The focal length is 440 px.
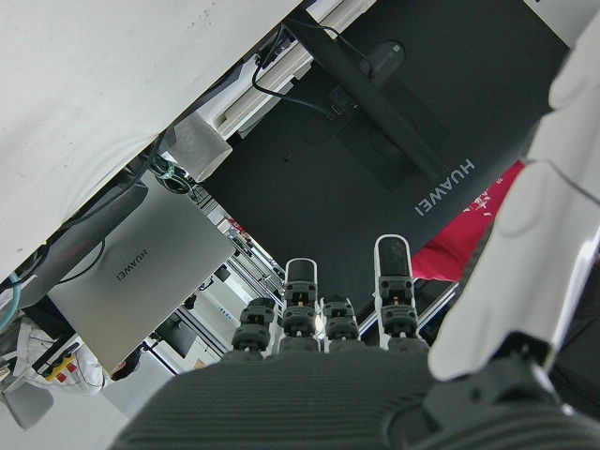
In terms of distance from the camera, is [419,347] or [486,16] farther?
[486,16]

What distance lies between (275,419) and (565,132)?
0.236 feet

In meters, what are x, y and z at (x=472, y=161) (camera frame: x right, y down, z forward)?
(0.245, -0.095, 0.621)

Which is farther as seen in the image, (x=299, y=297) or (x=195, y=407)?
(x=299, y=297)

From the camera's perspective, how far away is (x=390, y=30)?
0.621 meters

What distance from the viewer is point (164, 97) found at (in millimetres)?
375

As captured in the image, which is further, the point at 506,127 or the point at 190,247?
the point at 190,247

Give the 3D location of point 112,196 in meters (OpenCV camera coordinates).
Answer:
(-0.246, -0.042, 0.568)

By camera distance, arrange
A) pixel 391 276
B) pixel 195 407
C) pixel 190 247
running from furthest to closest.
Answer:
1. pixel 190 247
2. pixel 391 276
3. pixel 195 407

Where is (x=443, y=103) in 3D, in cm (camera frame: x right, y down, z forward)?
(20.3, -17.8, 62.0)

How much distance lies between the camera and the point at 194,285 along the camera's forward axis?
0.733 meters

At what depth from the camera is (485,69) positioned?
0.613 m

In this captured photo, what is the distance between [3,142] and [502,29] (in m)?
0.625

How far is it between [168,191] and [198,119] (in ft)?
0.462

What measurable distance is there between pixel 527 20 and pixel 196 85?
1.602 feet

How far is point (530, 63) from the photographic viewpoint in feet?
1.998

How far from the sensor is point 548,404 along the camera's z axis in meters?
0.065

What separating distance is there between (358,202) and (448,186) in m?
0.131

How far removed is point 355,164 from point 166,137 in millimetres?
273

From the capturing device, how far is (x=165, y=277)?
74.4 centimetres

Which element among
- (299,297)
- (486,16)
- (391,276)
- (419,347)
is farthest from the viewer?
(486,16)

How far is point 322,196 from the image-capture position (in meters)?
0.649

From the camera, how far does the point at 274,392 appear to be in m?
0.086
